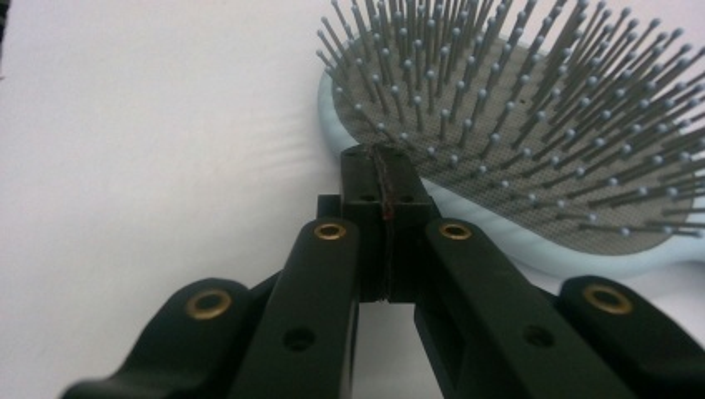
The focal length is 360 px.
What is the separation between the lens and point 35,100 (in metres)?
0.134

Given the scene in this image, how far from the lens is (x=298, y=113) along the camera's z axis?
0.466ft

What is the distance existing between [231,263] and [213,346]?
67mm

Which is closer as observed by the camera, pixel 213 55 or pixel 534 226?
pixel 534 226

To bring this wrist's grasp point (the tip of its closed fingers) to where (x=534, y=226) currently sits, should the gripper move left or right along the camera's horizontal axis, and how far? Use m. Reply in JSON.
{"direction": "right", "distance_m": 0.049}

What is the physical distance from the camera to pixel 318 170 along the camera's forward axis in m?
0.135

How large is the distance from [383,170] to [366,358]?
61 mm

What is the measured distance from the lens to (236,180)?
0.415 feet

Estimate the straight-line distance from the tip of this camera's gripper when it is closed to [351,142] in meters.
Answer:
0.023

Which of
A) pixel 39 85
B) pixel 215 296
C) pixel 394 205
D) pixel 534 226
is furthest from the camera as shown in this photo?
pixel 39 85

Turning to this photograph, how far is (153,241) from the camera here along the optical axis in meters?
0.117

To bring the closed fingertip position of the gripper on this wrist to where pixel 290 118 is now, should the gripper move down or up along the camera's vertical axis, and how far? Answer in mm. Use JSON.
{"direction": "up", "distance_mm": 27}

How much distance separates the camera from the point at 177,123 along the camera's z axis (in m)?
0.130

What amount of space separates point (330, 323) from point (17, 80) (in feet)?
0.542

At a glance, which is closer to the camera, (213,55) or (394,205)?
(394,205)

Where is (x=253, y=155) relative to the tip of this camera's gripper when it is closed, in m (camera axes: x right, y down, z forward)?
(-0.041, -0.012, 0.023)

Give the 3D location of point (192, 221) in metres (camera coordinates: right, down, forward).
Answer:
(-0.054, 0.007, 0.120)

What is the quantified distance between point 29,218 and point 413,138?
0.128m

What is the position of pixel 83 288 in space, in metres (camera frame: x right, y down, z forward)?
(-0.083, 0.027, 0.110)

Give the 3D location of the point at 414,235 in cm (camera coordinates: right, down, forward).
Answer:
(1.5, 0.8, 8.5)

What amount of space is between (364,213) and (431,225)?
1.6 cm

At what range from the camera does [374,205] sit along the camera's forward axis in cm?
8.6

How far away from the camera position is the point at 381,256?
8.7 cm

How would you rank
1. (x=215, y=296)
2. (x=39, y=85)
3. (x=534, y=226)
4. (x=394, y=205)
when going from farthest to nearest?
1. (x=39, y=85)
2. (x=534, y=226)
3. (x=394, y=205)
4. (x=215, y=296)

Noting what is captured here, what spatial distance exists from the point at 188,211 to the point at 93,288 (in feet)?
0.117

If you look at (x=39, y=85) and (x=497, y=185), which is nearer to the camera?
(x=497, y=185)

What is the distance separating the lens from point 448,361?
0.228 ft
